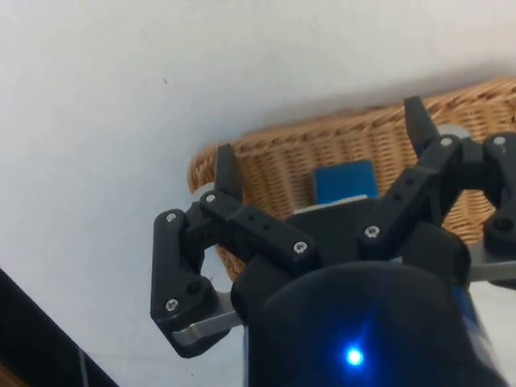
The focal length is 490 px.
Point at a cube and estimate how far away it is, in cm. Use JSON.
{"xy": [346, 180], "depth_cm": 41.8}
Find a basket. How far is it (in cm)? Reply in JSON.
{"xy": [266, 168], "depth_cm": 44.4}
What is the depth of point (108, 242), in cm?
53.7
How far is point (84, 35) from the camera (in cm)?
38.7
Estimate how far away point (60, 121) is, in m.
0.440
